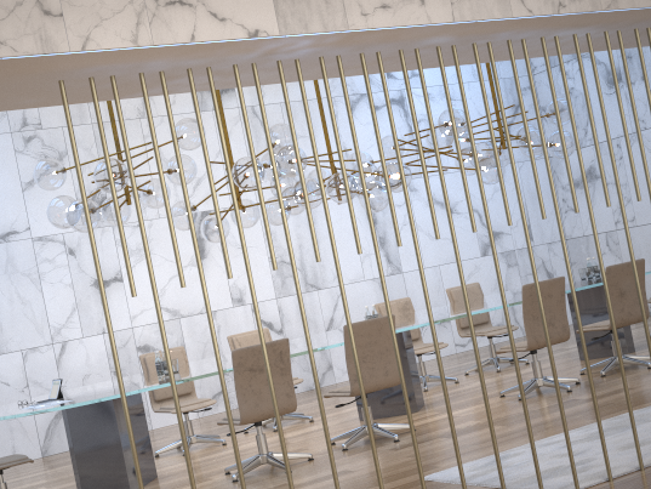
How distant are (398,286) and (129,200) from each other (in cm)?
624

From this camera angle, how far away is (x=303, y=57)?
18.0 feet

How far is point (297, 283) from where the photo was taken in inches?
201

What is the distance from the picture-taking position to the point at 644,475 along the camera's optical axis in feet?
19.5

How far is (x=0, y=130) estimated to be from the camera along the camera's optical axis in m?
12.2

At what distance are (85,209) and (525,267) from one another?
39.3 ft

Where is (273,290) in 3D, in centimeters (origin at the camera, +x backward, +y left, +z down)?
(-1378, 67, 59)

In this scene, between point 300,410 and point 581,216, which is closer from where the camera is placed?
point 300,410

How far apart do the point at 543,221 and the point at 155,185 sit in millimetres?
8033

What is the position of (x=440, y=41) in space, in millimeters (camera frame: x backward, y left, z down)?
(-5851, -608, -1076)

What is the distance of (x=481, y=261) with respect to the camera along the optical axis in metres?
15.5

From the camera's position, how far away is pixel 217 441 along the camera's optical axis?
33.6 ft

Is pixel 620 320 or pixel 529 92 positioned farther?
pixel 529 92

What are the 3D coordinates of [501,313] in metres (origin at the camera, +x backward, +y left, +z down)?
(-15.59, -2.50, 0.99)

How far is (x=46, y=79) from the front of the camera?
4.77 meters

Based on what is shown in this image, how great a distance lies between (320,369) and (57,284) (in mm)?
3656

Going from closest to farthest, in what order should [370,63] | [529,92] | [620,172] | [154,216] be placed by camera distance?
[370,63]
[154,216]
[620,172]
[529,92]

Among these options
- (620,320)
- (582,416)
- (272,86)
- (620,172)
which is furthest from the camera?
(620,172)

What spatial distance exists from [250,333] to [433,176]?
5057mm

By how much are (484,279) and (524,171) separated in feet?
5.93

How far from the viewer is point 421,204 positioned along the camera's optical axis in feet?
49.6

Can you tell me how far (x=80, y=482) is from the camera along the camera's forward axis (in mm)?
8591
